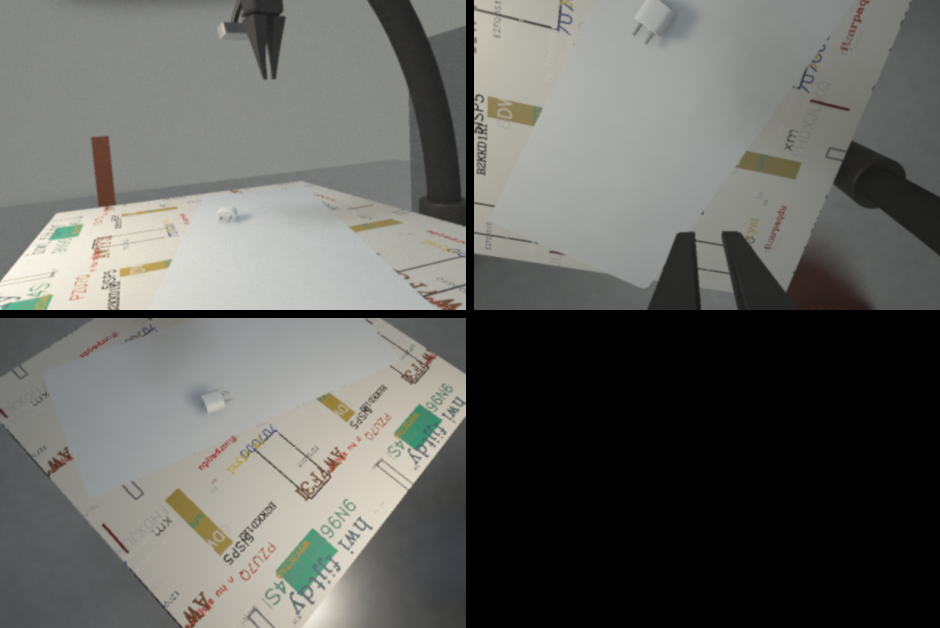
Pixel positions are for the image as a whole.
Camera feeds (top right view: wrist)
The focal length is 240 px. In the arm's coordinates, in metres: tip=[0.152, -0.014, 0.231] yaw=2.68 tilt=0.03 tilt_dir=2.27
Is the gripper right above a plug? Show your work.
Plug: pixel (653, 16)
Spot straight below the gripper: (683, 106)
Gap right in the picture ~ -0.037 m
Gap up in the picture ~ 0.122 m
Picture right, in the arm's axes = (cos(yaw), sin(yaw)) = (cos(2.68), sin(2.68)) = (-0.895, 0.445)
Picture up, in the arm's axes = (-sin(yaw), cos(yaw)) = (-0.445, -0.895)
Move = gap right * picture right + gap up * picture up = -0.037 * (-0.895, 0.445) + 0.122 * (-0.445, -0.895) = (-0.021, -0.126) m
Goal = tip + move = (0.152, -0.014) + (-0.021, -0.126) = (0.131, -0.140) m
Distance to move = sqrt((-0.021)**2 + (-0.126)**2) = 0.128 m
Lined up (within 0.02 m)? 0.128 >= 0.02, so no
